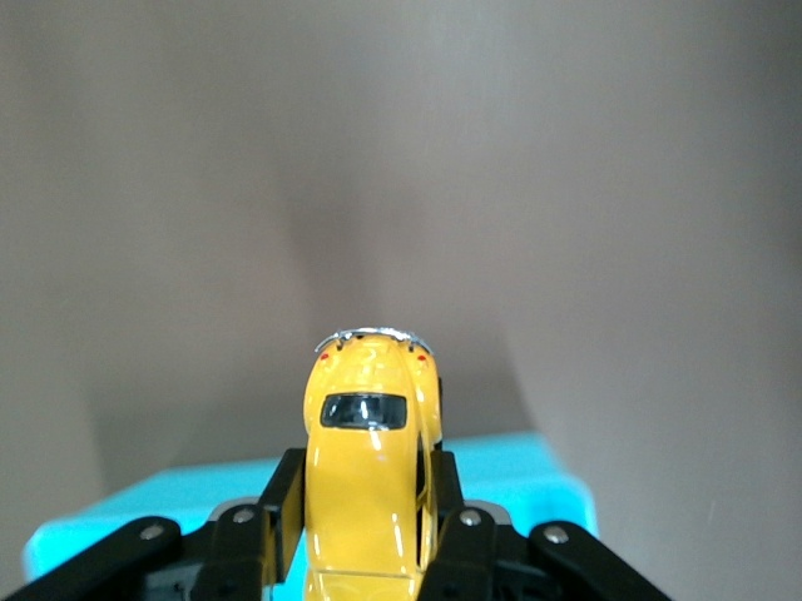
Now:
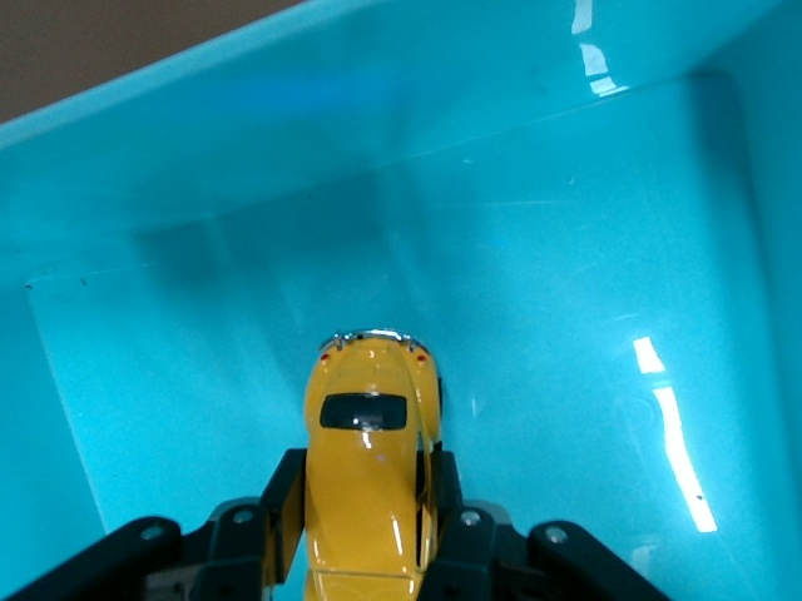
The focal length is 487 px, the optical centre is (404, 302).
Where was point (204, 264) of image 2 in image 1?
hidden
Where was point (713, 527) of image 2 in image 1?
out of view
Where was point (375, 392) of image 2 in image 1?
moved
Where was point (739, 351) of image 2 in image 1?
hidden
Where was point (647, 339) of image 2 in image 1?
hidden
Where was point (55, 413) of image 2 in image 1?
hidden
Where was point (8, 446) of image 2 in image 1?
hidden
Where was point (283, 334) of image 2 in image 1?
hidden
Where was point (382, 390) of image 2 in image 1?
moved
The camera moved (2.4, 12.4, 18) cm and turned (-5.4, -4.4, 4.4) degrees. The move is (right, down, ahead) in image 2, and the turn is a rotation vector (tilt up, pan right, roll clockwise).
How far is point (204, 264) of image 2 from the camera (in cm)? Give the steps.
In image 1: hidden, so can't triangulate
Depth by eye: about 20.4 cm
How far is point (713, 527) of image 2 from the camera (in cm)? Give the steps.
In image 1: out of view, so can't triangulate
Depth by eye: about 17.8 cm
